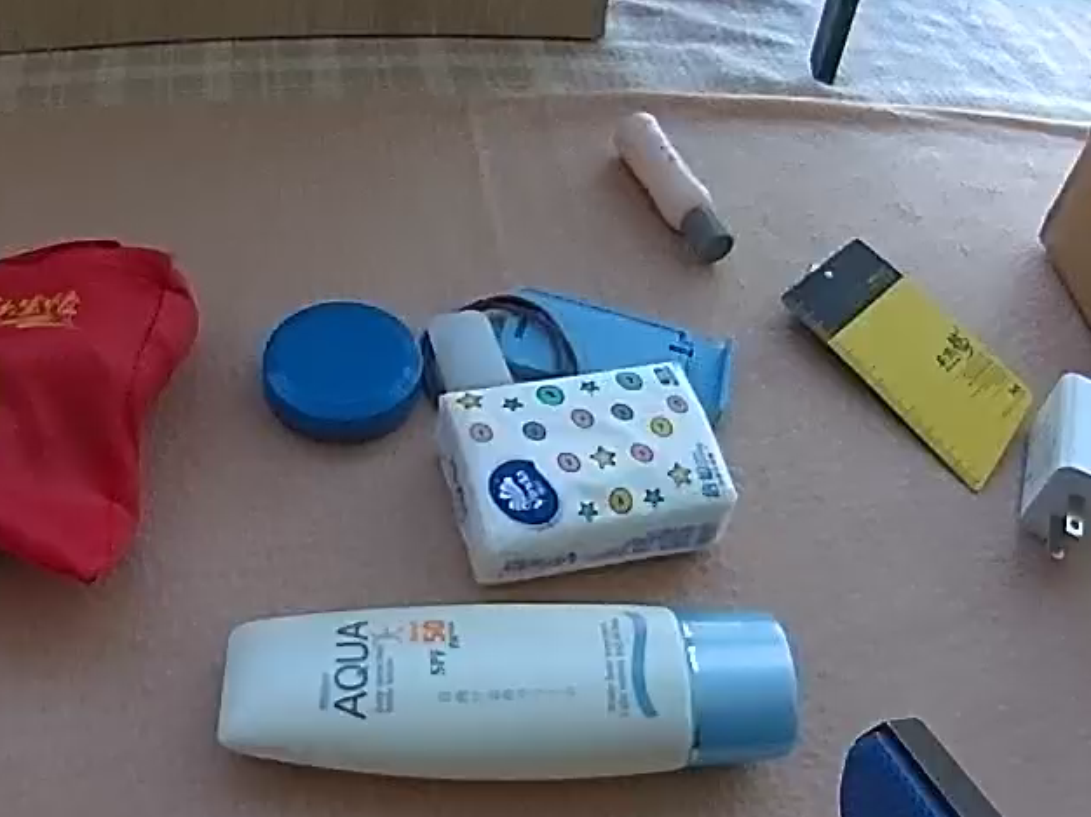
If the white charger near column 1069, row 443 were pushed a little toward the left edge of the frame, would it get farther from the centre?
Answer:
no
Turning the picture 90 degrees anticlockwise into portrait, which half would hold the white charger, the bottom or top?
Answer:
top
